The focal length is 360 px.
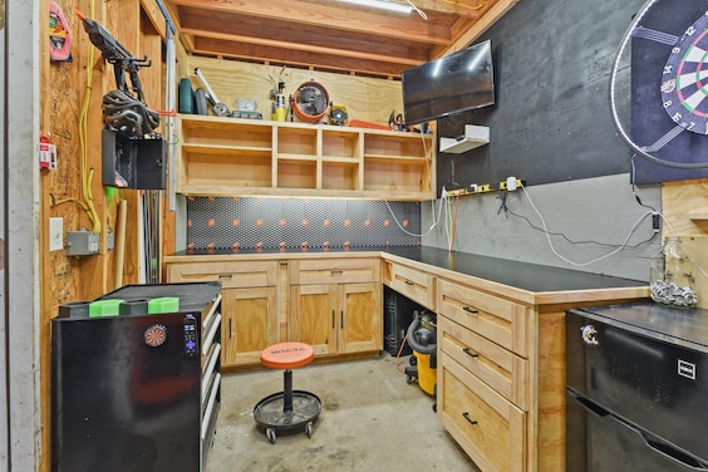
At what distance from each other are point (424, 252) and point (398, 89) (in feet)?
6.47

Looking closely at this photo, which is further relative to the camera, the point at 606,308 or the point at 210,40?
the point at 210,40

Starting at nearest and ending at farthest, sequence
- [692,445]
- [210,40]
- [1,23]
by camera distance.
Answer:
[692,445]
[1,23]
[210,40]

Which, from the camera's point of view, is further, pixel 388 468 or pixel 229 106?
pixel 229 106

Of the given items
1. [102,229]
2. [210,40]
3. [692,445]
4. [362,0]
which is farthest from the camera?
[210,40]

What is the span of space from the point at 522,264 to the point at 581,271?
1.29 ft

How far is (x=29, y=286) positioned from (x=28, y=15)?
0.92 meters

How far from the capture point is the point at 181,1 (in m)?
2.79

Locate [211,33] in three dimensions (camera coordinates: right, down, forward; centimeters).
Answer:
(-124, -178, 317)

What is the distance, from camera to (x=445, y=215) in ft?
11.2

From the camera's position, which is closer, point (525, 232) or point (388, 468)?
point (388, 468)

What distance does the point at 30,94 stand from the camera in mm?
1262

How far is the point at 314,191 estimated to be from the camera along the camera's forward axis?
129 inches

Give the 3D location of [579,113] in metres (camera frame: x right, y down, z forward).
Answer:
(1.26, -0.68, 1.92)

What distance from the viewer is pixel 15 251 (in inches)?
50.0

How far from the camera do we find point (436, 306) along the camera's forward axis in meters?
2.11

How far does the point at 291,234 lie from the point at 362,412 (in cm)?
183

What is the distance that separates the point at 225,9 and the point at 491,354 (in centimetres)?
312

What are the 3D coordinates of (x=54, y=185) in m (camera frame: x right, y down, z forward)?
(-1.11, -0.19, 1.39)

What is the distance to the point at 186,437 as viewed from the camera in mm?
1376

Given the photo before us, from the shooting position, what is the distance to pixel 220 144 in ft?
10.9

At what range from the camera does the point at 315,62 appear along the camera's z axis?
144 inches

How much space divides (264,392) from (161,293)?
4.47ft
